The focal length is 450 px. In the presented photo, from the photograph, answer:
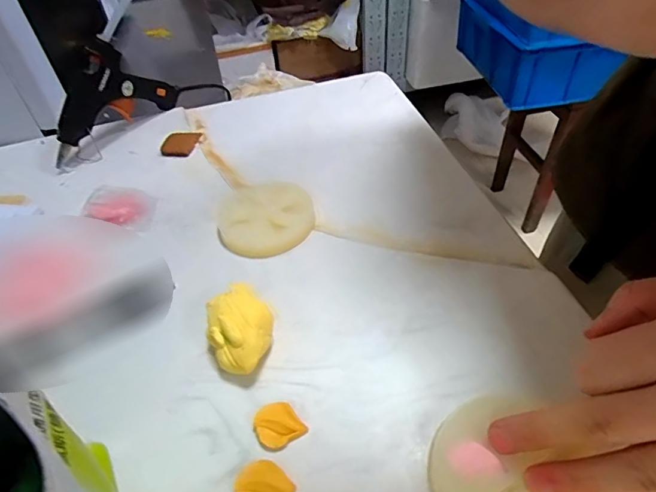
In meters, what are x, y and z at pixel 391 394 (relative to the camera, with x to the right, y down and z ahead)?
(0.038, 0.088, 0.269)

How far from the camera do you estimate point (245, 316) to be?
10.82 inches

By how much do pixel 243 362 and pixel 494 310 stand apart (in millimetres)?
165

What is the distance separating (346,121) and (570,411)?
356 mm

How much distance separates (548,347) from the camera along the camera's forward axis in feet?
0.91

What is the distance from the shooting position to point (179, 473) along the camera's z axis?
0.25 metres

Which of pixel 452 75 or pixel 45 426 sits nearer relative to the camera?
pixel 45 426

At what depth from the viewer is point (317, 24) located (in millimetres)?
1625

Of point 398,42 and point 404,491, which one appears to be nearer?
point 404,491

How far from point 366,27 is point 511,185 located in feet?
2.47

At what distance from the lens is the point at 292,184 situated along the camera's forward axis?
15.66 inches

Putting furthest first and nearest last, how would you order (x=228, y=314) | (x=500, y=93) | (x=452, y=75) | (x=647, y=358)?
(x=452, y=75) > (x=500, y=93) > (x=228, y=314) > (x=647, y=358)

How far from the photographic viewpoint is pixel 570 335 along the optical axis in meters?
0.28

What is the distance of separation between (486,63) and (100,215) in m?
1.09

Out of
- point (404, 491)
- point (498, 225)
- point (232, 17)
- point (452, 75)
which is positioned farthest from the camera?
point (452, 75)

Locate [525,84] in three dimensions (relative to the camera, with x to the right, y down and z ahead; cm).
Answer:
(46.2, -37.7, 105.7)

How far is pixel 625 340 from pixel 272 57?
64.05 inches

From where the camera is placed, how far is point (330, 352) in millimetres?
293

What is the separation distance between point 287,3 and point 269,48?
302mm

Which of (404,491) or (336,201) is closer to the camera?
(404,491)

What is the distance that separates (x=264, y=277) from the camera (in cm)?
33.5

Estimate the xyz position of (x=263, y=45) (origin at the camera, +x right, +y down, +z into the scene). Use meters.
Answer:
(-0.228, -0.705, 1.589)

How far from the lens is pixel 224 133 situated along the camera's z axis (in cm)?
48.0
